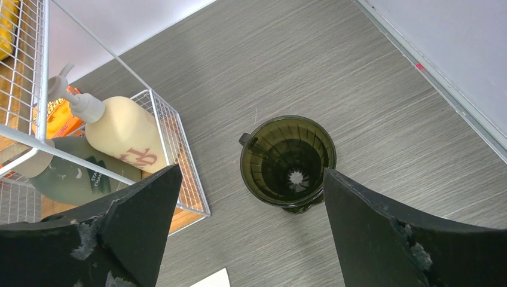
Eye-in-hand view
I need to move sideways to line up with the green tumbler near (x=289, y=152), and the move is 1.9 in right.
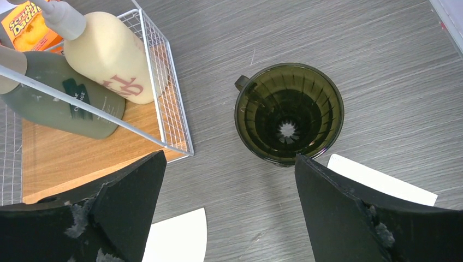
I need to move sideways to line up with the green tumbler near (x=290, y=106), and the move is 2.8 in right.
